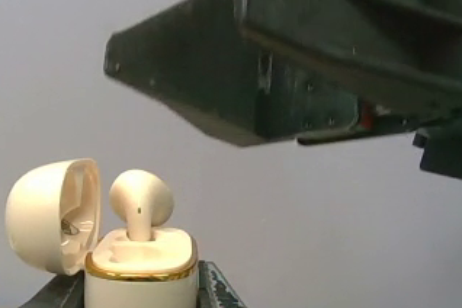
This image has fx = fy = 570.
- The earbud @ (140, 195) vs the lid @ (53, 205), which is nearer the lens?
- Pretty sure it's the lid.
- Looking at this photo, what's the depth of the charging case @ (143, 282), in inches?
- Roughly 4.1 inches.
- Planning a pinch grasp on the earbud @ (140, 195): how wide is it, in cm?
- It's about 1.4 centimetres across.
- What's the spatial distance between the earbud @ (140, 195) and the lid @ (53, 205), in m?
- About 0.034 metres, straight-line.
